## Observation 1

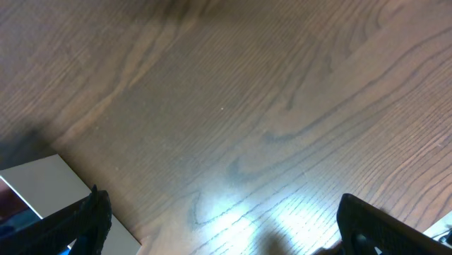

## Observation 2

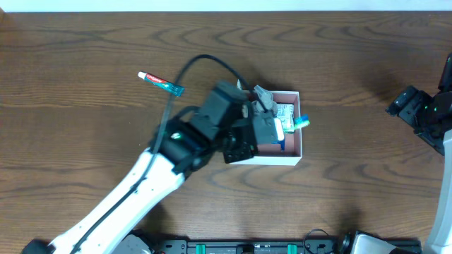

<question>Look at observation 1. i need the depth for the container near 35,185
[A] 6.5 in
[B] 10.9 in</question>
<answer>B</answer>
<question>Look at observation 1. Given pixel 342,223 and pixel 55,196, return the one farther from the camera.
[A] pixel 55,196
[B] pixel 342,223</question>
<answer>A</answer>
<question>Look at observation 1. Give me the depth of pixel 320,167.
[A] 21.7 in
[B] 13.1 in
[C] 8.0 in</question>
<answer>B</answer>
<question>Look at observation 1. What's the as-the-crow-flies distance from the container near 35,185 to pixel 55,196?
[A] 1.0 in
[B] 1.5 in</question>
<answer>A</answer>
